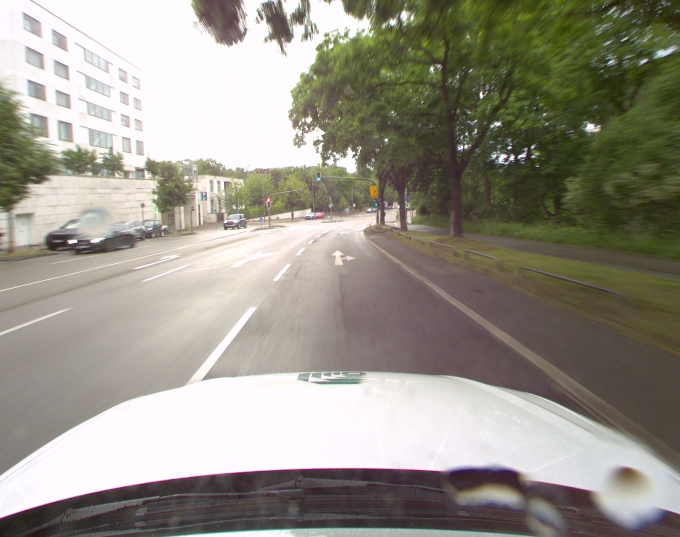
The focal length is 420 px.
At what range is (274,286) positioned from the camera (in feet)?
30.0

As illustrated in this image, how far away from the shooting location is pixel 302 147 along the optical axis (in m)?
27.5

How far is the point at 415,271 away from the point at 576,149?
50.9 ft

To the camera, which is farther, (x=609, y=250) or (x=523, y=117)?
(x=523, y=117)

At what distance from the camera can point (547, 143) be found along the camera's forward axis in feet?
76.0

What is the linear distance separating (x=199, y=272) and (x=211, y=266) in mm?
1208

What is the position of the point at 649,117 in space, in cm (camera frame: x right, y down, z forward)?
(956, -462, 1292)

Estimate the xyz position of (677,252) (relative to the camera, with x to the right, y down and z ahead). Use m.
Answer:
(8.76, -0.48, 11.36)

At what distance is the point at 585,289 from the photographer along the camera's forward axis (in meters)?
6.69

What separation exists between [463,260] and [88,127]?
47544 millimetres

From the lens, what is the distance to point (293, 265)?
43.0 feet

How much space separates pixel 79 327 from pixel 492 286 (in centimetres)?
710

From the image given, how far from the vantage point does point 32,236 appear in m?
30.1

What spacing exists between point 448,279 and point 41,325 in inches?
298

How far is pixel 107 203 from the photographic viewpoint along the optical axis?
131 ft

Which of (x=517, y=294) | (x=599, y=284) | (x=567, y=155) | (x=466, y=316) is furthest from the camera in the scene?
(x=567, y=155)

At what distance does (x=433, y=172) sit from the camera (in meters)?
37.0

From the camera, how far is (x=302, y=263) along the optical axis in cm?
1355

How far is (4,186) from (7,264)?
446 centimetres

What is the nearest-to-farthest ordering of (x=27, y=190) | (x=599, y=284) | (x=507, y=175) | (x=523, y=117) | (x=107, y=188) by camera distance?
1. (x=599, y=284)
2. (x=27, y=190)
3. (x=523, y=117)
4. (x=507, y=175)
5. (x=107, y=188)

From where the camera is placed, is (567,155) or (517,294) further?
(567,155)

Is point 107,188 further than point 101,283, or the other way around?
point 107,188

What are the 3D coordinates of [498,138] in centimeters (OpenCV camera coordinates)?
(1045, -852, 2749)
